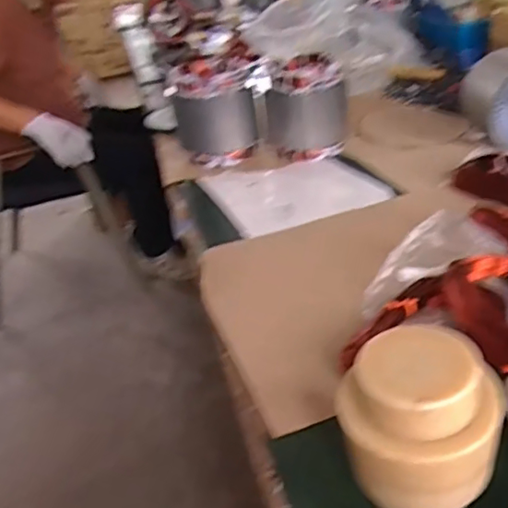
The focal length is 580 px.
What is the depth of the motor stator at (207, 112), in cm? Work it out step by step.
Opposite edges: (213, 56), (213, 168)
Real size ~ 21.2 cm
Apparent size = 168 - 56 = 112 px
Depth = focal length * real size / apparent size = 580 * 21.2 / 112 = 109.8 cm
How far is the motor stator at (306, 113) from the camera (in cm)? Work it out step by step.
Opposite edges: (306, 54), (306, 159)
Real size ~ 19.6 cm
Apparent size = 159 - 54 = 105 px
Depth = focal length * real size / apparent size = 580 * 19.6 / 105 = 108.3 cm
